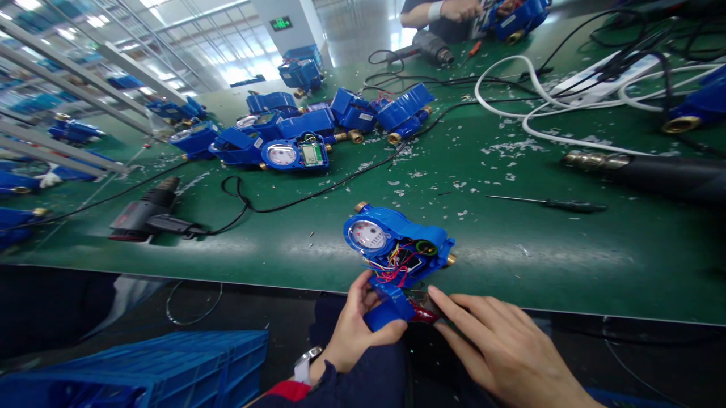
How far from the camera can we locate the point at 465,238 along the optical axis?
0.304m

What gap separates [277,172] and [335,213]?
0.856ft

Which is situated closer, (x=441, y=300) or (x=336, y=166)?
(x=441, y=300)

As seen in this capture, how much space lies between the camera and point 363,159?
45.6 centimetres

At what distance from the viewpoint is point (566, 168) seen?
0.333 m

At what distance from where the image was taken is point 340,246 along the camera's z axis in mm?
343

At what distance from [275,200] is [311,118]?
284 millimetres

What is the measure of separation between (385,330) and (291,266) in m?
0.217

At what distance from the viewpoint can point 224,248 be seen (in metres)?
0.396

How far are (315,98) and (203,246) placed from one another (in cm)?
81.3

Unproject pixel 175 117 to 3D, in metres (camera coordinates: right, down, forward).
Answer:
(-0.802, -0.514, 0.766)

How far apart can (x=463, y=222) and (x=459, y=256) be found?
0.081 metres

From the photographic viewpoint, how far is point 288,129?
17.42 inches

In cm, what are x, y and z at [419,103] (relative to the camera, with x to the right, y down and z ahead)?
(13.5, -31.3, 40.4)

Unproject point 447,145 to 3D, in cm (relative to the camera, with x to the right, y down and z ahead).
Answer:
(20.8, -19.4, 42.4)

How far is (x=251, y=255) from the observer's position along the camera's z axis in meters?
0.370

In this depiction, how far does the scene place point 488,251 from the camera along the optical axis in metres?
0.287

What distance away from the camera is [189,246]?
42.1 cm

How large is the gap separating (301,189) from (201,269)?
1.016 ft
